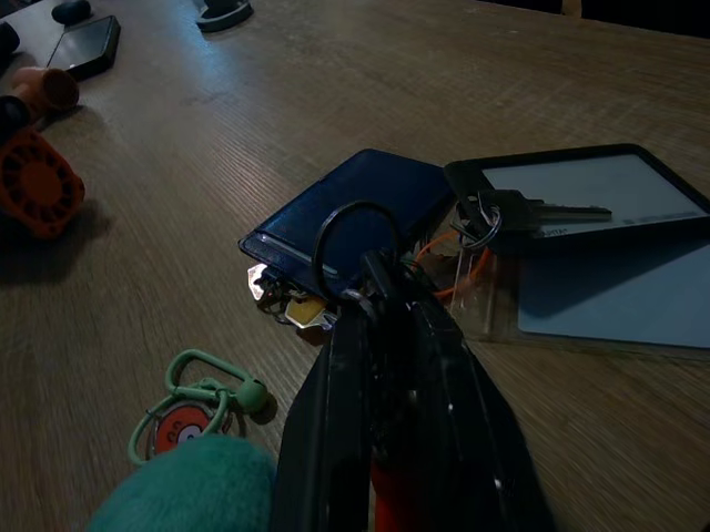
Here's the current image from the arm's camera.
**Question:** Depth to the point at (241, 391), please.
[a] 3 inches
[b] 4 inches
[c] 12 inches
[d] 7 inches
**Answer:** [d]

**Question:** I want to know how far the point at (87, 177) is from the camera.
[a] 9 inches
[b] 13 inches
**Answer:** [b]

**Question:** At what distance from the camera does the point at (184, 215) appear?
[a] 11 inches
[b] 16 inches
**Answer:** [a]

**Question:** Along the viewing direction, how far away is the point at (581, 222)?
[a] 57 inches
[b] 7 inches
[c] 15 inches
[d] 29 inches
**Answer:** [b]

